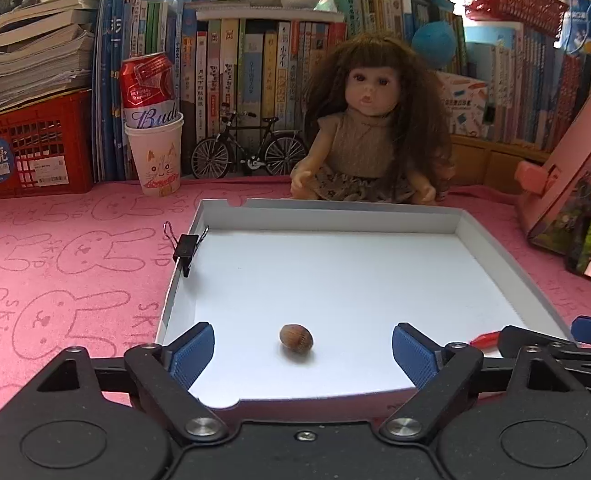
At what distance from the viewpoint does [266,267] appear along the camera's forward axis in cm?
30.8

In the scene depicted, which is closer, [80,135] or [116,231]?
[116,231]

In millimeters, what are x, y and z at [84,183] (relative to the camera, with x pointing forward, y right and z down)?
(426, -308, -82)

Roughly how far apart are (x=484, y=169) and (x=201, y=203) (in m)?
0.46

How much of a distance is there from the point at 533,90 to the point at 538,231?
323 mm

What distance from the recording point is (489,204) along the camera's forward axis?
1.613ft

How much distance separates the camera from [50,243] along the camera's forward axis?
0.31 metres

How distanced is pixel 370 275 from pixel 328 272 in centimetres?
3.9

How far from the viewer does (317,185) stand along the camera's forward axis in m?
0.43

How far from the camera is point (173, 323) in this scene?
212 millimetres

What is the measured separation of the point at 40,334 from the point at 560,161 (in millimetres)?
625

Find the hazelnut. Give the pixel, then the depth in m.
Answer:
(296,337), 0.219 m

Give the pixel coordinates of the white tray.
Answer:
[510,271]

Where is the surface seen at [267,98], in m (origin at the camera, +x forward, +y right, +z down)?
(0.480, -0.043, -0.210)

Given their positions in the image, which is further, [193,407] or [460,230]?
[460,230]

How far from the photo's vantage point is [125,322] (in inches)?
9.28

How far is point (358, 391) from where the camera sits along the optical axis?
7.96 inches

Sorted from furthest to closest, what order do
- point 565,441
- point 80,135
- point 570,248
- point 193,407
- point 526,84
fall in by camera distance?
point 526,84 → point 80,135 → point 570,248 → point 193,407 → point 565,441

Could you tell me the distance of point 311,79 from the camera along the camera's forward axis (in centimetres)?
39.9
